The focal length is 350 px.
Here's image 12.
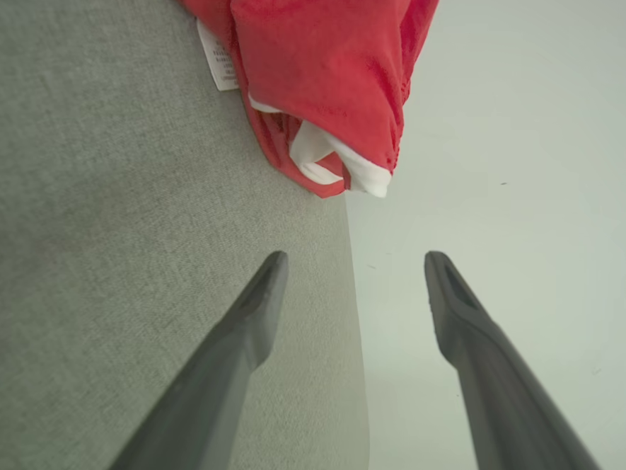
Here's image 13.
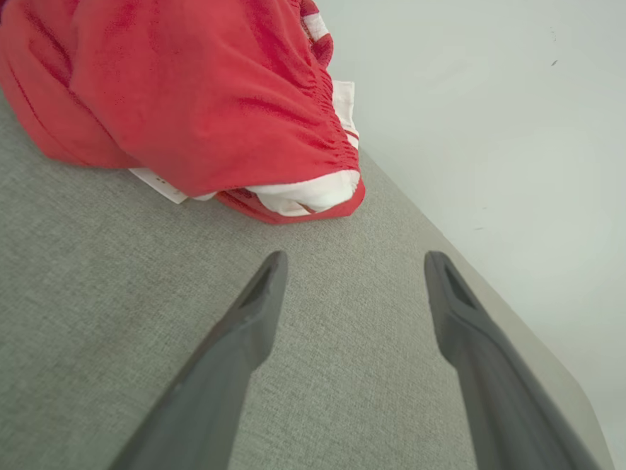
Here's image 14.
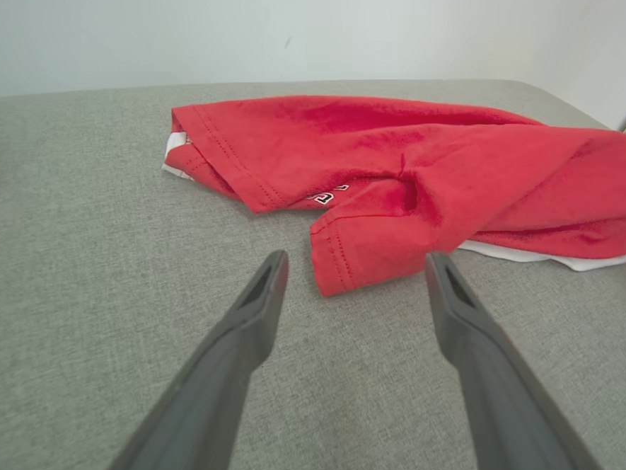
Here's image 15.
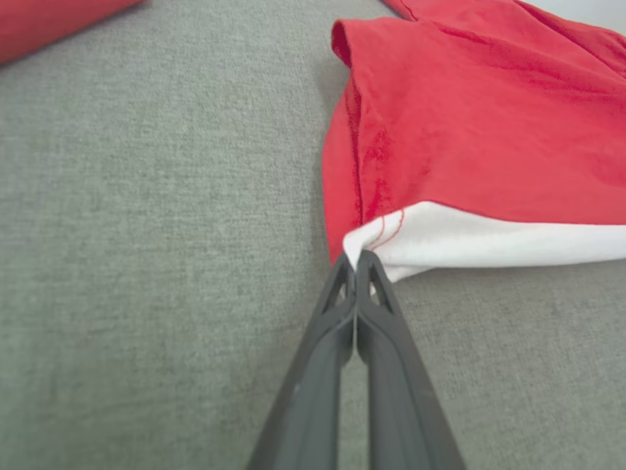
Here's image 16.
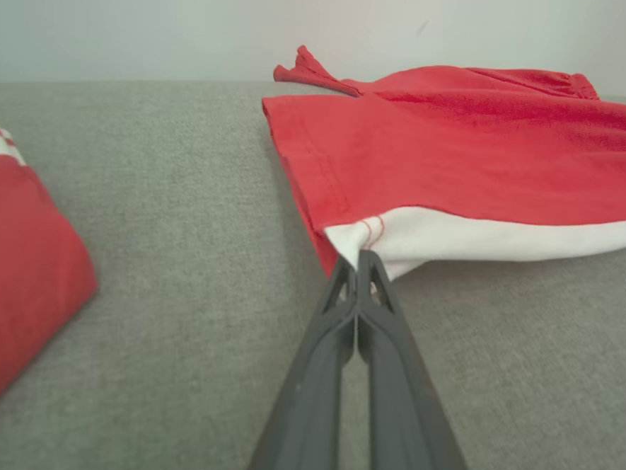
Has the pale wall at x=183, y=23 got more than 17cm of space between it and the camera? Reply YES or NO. YES
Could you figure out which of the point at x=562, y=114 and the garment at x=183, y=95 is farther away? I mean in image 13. point at x=562, y=114
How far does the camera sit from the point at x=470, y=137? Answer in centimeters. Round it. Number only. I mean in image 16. 20
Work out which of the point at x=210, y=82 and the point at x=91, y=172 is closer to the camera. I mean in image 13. point at x=210, y=82
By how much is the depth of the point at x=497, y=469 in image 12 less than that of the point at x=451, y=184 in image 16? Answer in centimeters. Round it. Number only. 11
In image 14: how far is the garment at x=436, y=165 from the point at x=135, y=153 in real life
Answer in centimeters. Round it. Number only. 19
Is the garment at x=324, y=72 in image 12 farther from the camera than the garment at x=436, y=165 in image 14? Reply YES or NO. NO
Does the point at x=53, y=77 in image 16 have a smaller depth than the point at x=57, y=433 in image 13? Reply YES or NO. NO
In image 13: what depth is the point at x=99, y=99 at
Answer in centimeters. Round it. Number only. 14
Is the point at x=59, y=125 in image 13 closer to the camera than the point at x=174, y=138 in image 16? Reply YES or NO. YES
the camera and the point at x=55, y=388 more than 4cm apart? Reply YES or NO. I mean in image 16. YES
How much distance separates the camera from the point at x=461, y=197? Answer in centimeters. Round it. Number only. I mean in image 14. 17
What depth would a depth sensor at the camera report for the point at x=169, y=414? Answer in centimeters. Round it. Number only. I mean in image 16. 11
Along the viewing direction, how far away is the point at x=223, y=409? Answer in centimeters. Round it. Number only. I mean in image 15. 9
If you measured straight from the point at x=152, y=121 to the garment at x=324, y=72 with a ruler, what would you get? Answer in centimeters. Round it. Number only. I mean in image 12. 7
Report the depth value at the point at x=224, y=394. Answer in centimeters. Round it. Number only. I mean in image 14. 7
